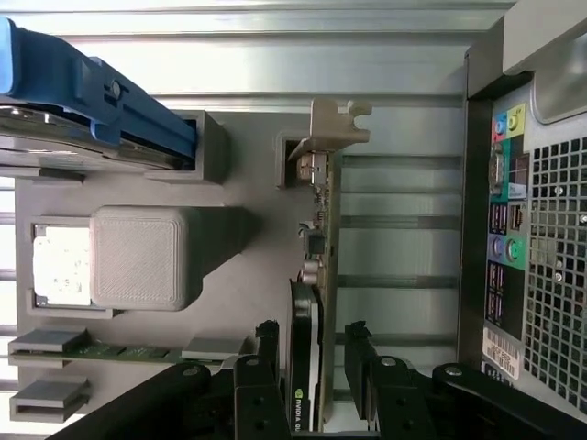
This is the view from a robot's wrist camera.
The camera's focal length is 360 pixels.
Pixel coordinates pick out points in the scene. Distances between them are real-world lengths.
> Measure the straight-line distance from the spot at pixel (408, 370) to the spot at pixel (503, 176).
147 mm
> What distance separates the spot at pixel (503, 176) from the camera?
201 mm
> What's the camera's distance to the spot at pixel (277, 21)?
235 mm
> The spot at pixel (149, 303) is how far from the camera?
98 mm
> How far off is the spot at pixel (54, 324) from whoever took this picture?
240 mm
